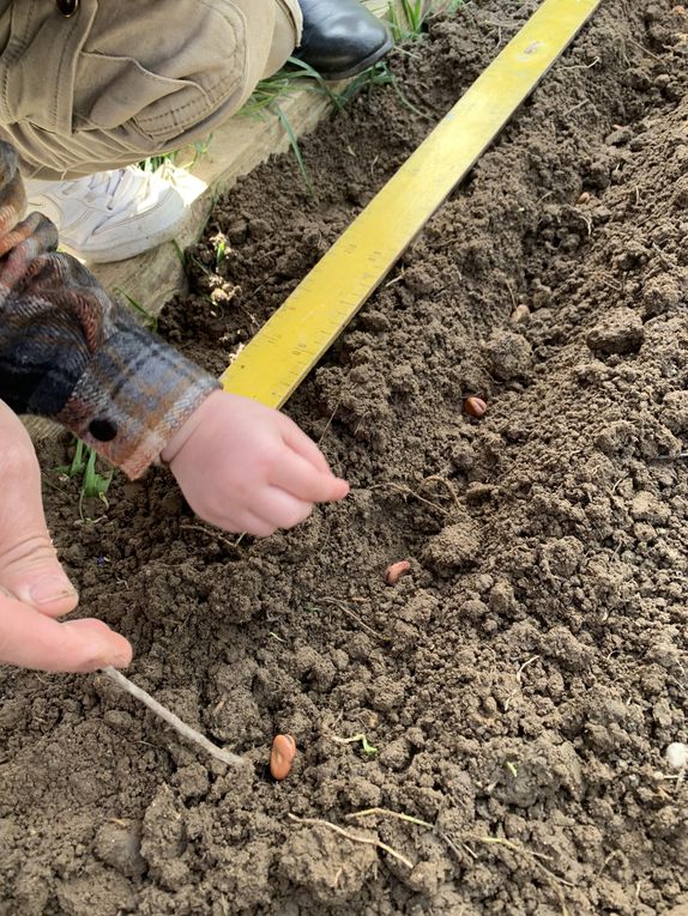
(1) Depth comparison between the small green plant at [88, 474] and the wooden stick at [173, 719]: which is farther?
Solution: The small green plant
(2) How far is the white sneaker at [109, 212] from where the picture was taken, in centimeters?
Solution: ~79.1cm
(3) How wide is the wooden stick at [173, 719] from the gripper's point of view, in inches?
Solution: ~0.2in
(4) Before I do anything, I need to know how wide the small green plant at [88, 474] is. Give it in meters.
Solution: ~0.031m
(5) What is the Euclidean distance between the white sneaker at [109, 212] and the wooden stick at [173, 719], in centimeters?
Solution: ~36.4cm
